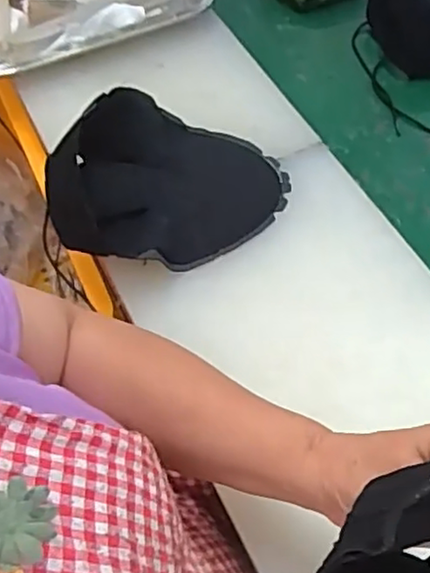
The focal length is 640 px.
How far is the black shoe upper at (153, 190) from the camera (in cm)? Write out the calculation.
Opposite edges: (46, 178), (289, 180)
True span: about 22.3 cm
Apparent span = sqrt((289 - 46)^2 + (180 - 178)^2) = 243 px
Depth = focal length * true span / apparent span = 640 * 22.3 / 243 = 58.7 cm
